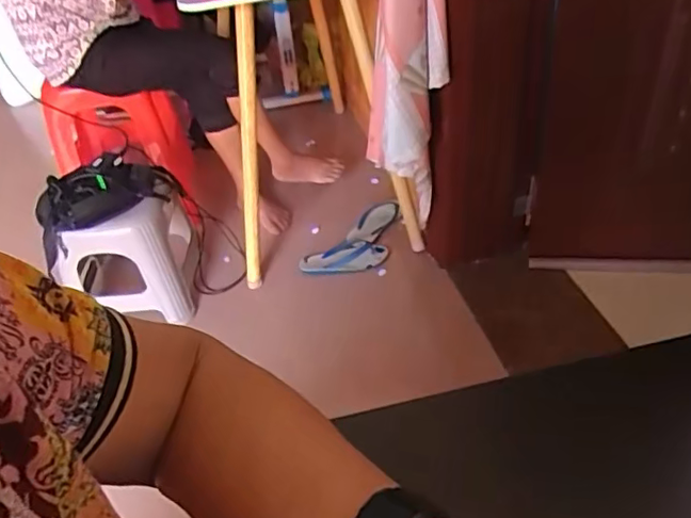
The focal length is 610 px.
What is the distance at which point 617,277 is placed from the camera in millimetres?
1599

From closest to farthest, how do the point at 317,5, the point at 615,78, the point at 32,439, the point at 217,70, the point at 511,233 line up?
the point at 32,439 → the point at 615,78 → the point at 217,70 → the point at 511,233 → the point at 317,5

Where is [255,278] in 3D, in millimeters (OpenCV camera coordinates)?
(-232, 51, 1579)

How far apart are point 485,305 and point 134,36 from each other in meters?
1.13

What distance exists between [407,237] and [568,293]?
0.46 metres

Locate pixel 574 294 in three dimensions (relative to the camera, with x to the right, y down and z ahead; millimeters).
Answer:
(575, 90, 1543)

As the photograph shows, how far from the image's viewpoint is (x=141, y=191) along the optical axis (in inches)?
55.47

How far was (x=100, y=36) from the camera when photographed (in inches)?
60.06

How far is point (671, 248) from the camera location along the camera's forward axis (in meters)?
1.57

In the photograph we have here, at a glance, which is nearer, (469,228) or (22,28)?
(22,28)

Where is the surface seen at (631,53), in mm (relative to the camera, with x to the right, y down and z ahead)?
(585, -419, 1254)

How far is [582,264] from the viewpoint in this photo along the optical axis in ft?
5.28

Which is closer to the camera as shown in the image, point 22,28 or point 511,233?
point 22,28

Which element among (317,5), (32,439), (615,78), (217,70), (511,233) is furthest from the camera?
(317,5)

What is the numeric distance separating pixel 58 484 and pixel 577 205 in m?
1.52

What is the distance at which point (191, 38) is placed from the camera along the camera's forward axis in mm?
1555

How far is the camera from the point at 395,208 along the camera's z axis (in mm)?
1828

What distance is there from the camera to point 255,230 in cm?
161.2

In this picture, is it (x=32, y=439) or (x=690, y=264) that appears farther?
(x=690, y=264)

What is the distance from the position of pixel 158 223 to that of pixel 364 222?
0.61 m

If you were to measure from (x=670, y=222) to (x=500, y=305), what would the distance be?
18.08 inches

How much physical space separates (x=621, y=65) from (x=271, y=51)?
5.075ft

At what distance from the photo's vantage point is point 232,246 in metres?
1.75
